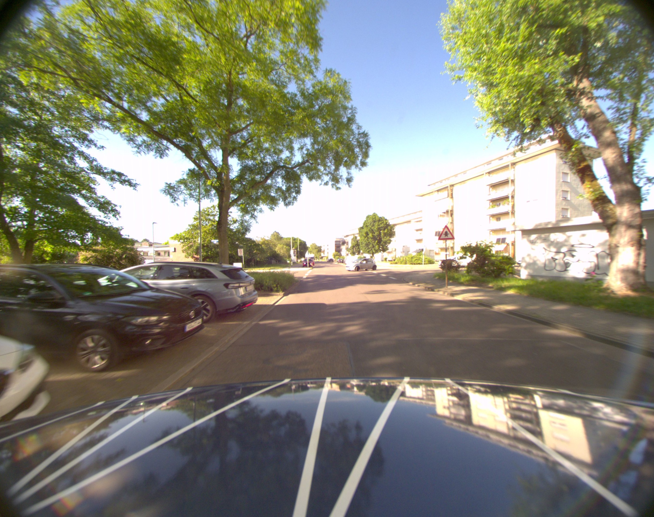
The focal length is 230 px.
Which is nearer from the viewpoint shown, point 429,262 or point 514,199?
point 429,262

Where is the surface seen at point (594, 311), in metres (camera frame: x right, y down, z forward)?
(7.02, 1.38, 5.98)

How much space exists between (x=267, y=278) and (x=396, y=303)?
768cm

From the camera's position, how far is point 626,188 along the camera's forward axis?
21.6 ft

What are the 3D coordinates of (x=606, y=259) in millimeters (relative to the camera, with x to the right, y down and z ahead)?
(10591, 34, 8646)

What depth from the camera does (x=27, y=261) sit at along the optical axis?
38.8ft

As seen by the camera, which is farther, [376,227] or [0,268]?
[376,227]

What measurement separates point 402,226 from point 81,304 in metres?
73.8

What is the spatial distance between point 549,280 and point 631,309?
5540 millimetres

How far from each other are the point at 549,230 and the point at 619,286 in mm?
4258

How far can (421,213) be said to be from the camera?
6518 cm

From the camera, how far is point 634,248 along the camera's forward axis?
6.65 metres

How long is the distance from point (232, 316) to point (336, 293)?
574 cm

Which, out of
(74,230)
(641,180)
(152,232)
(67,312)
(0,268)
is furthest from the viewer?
(152,232)

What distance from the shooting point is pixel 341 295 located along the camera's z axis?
33.9ft

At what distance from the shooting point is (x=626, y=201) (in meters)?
6.64

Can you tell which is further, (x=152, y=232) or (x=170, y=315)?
(x=152, y=232)

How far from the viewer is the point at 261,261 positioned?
149 feet

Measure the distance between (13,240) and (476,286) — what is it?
73.8ft

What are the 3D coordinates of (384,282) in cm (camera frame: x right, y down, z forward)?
(377, 158, 1499)

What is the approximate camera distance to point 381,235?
57.6 metres

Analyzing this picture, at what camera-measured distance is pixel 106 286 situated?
13.7ft

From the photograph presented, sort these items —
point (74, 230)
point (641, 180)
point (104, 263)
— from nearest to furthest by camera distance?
point (641, 180) < point (74, 230) < point (104, 263)
